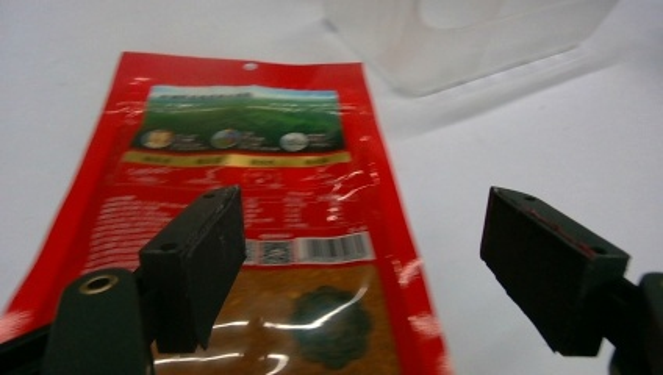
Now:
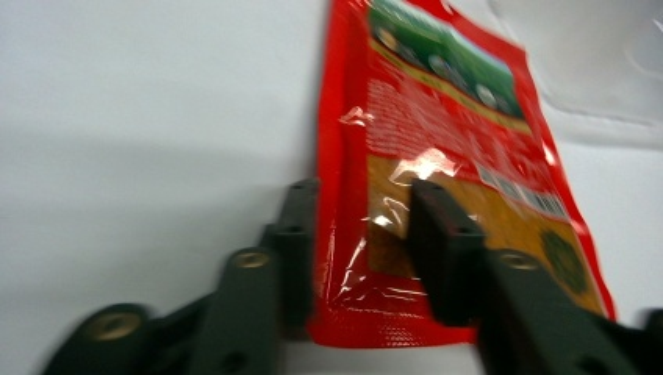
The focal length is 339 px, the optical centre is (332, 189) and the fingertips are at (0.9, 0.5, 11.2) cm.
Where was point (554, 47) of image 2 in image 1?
[378, 40]
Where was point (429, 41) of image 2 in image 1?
[218, 114]
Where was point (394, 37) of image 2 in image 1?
[170, 131]
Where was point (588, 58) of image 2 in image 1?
[403, 39]
